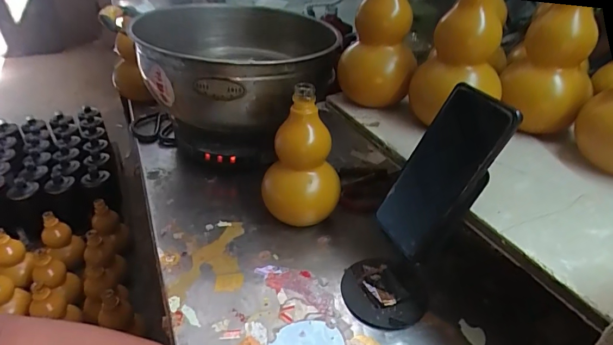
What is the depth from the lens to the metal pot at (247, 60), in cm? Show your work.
Opposite edges: (129, 37), (342, 37)
Actual size parallel to the image plane: about 33.0 cm
Apparent size = 342 - 129 = 213 px
Focal length: about 410 px
Distance = focal length * actual size / apparent size = 410 * 33.0 / 213 = 63.5 cm
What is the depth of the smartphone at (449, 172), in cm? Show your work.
Opposite edges: (494, 98), (399, 249)
Actual size parallel to the image plane: about 17.2 cm
Apparent size = sqrt((494 - 399)^2 + (249 - 98)^2) = 178 px
Distance = focal length * actual size / apparent size = 410 * 17.2 / 178 = 39.6 cm
